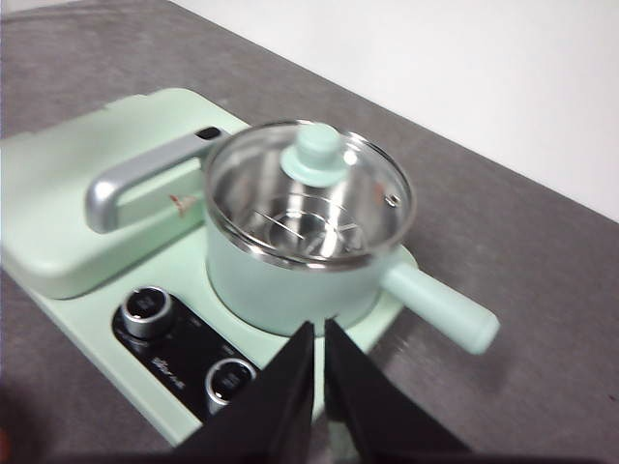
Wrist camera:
Of the two, the spot at pixel (345, 387) and the small steamer at (289, 280), which one is farther back? Reply in plain English.

The small steamer at (289, 280) lies farther out.

Does the camera see the spot at pixel (446, 42) from a shorter distance than the spot at pixel (601, 304)? Write 1 for yes and 0 for no.

0

Of the spot at pixel (132, 25) and the spot at pixel (190, 363), which one is farther from the camera? Reply in plain English.

The spot at pixel (132, 25) is deeper.

In this picture, how far from the camera is the spot at pixel (97, 147)? Reply in plain English.

The spot at pixel (97, 147) sits about 40.3 cm away.

If you measured straight from the spot at pixel (601, 304) to the small steamer at (289, 280) with a ruler, what would you get? Reply in plain English.

Close to 39.0 cm.

Check whether the distance from the camera to the spot at pixel (87, 130) is below 72 cm. Write 1 for yes and 0 for no.

1

Compute the norm of the vector from the spot at pixel (446, 42) to the spot at pixel (97, 147). Reply in plain English.

Best guess: 49.3 cm.

